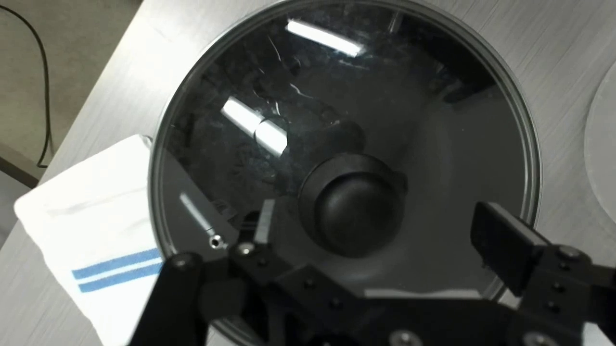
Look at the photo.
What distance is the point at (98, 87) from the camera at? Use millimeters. around 316 mm
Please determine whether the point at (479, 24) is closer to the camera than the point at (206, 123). nope
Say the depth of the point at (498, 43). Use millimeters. around 312 mm
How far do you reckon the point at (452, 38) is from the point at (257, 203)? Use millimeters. around 153 mm
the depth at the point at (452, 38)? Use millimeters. around 208 mm
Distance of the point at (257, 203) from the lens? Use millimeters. around 221 mm
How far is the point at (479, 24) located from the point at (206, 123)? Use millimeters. around 254 mm
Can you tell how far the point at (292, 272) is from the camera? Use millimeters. around 97 mm
